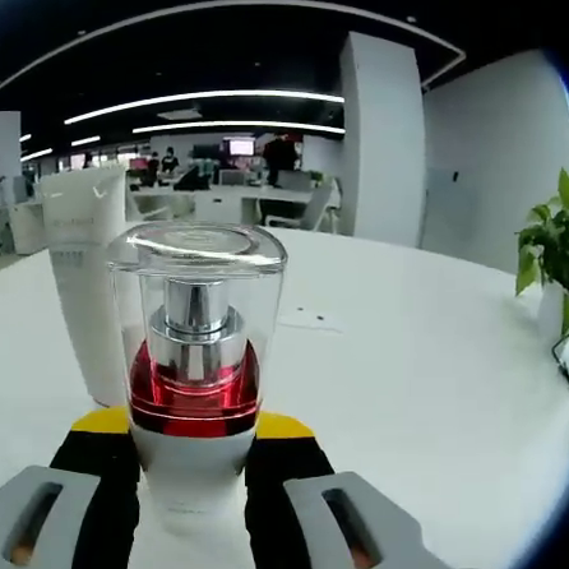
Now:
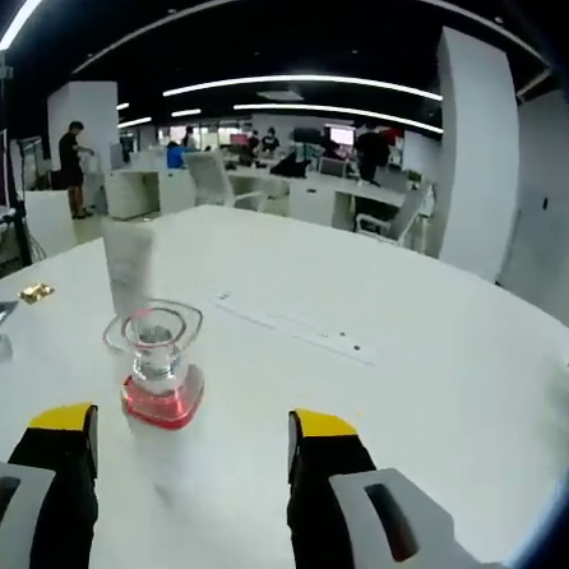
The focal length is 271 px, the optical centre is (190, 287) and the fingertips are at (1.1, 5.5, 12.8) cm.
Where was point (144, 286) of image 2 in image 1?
[108, 253]
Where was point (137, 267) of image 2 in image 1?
[96, 224]
